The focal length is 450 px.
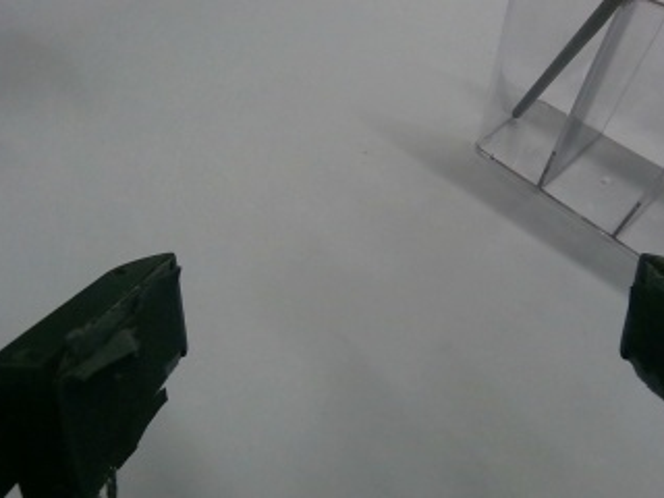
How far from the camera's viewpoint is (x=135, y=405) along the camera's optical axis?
7.4 cm

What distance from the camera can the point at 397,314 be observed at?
196 mm

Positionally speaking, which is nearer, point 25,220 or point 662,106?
point 662,106

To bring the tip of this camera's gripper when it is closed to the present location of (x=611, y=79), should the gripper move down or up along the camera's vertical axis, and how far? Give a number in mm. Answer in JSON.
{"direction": "up", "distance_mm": 68}

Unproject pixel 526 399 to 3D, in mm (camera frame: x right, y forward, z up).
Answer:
(76, 172, -59)

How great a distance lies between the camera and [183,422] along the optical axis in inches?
7.14

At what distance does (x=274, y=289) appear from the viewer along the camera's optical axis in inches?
8.21

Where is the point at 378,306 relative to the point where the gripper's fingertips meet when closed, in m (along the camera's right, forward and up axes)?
(0.005, 0.088, -0.019)

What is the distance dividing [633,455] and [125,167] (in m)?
0.276

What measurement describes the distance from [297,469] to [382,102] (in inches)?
7.94

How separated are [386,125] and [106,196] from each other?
0.158m

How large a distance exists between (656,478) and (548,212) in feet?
0.390

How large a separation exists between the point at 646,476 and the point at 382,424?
0.316 ft

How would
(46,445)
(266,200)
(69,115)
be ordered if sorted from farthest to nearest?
(69,115)
(266,200)
(46,445)

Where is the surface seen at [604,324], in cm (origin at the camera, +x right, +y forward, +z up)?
(11.7, 18.5, -3.2)

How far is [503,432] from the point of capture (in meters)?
0.167

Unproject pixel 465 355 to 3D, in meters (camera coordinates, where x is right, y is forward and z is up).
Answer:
(0.056, 0.184, -0.044)

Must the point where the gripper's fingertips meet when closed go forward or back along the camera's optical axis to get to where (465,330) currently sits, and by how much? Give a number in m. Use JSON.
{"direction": "forward", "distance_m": 0.078}

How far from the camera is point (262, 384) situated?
0.186m

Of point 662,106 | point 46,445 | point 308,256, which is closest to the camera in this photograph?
point 46,445

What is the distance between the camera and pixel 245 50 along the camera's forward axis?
306 mm

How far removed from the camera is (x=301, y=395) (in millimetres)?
182

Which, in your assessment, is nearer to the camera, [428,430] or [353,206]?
[428,430]

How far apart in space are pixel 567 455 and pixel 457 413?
1.64 inches

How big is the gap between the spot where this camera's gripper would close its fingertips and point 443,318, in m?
0.091

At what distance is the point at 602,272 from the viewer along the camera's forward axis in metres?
0.198

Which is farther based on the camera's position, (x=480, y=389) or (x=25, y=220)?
(x=25, y=220)
